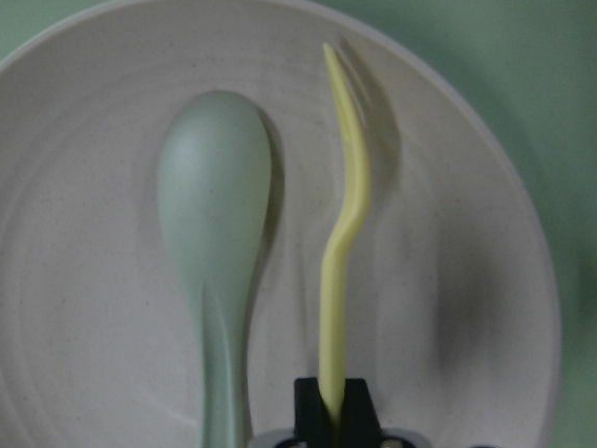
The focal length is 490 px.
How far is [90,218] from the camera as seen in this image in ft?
0.528

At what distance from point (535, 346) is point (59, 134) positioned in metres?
0.155

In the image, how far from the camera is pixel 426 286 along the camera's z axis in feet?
0.498

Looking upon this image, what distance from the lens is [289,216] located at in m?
0.156

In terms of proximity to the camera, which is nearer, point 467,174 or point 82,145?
point 467,174

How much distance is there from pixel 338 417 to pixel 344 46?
0.103 meters

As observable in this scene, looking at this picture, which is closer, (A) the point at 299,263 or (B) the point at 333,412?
(B) the point at 333,412

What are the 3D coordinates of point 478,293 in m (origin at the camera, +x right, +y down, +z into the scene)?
(0.053, 0.021, 0.144)

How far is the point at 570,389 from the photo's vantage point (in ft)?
0.503

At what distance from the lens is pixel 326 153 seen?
15.3 centimetres

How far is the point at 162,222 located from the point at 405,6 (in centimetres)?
10.2

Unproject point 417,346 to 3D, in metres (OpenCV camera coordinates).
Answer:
(0.037, 0.039, 0.154)

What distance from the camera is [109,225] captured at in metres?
0.161

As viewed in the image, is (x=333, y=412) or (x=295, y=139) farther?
(x=295, y=139)

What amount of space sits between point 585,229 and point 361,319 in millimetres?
75

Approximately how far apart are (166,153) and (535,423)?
13.0cm

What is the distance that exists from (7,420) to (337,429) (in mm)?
116

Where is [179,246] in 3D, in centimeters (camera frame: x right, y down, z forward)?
(-3.6, 0.7, 14.9)

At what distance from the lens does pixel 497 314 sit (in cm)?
14.0

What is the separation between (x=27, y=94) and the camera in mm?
147

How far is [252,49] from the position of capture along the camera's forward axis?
147 millimetres
